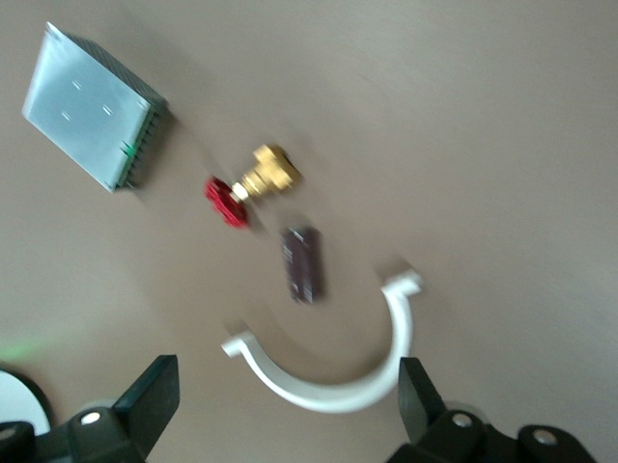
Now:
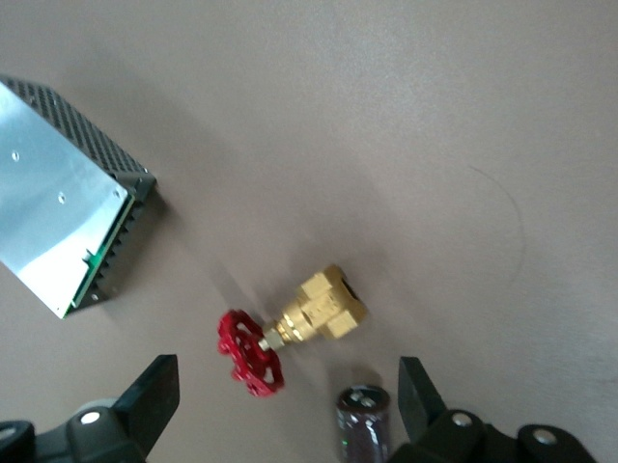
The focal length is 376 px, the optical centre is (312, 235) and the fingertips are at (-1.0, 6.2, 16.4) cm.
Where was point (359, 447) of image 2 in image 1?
[294, 266]
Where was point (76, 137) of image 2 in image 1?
[114, 70]
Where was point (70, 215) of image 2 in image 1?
[113, 120]
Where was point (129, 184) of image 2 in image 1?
[150, 99]
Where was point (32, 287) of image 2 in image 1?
[89, 171]
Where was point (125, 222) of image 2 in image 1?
[148, 127]
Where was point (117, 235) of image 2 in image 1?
[144, 136]
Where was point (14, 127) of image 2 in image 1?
[75, 65]
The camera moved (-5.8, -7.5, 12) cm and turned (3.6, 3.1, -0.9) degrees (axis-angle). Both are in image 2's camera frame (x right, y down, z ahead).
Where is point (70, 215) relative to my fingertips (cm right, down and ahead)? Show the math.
In image 1: (113, 120)
Lens distortion: small
Without the rotation = (113, 120) rotated by (-3.6, -3.1, 0.9) degrees = (92, 139)
Shift in y = 139 − 215 = -76 px
Pixels from centre = 139 − 235 = -96 px
Depth = (focal length × move down − pixels from centre × move ahead) / shift = (376 × (-7.5) − (-96) × 12) / (-76) = (-2820 − (-1152)) / (-76) = -1668 / (-76) = 21.9 cm
Right of the camera = (x − centre x) × depth / focal length = (70 − 312) × 21.9 / 376 = -14.1 cm
Down from the camera = (y − centre y) × depth / focal length = (215 − 235) × 21.9 / 376 = -1.2 cm
Offset = (right, down, depth) − fingertips = (-14.1, -1.2, 21.9) − (-1.0, 6.2, 16.4) = (-13.1, -7.4, 5.5) cm
If I closed now, would that point be between the fingertips? no
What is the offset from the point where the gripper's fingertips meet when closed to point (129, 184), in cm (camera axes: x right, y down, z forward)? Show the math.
In image 1: (150, 99)
Lens distortion: small
Without the rotation = (150, 99) rotated by (-3.6, -3.1, 0.9) degrees = (131, 119)
Shift in y = 119 − 184 = -65 px
Pixels from centre = 119 − 235 = -116 px
Depth = (focal length × move down − pixels from centre × move ahead) / shift = (376 × (-7.5) − (-116) × 12) / (-65) = (-2820 − (-1392)) / (-65) = -1428 / (-65) = 22.0 cm
Right of the camera = (x − centre x) × depth / focal length = (129 − 312) × 22.0 / 376 = -10.7 cm
Down from the camera = (y − centre y) × depth / focal length = (184 − 235) × 22.0 / 376 = -3.0 cm
Offset = (right, down, depth) − fingertips = (-10.7, -3.0, 22.0) − (-1.0, 6.2, 16.4) = (-9.7, -9.2, 5.6) cm
If I closed now, would that point be between the fingertips? no
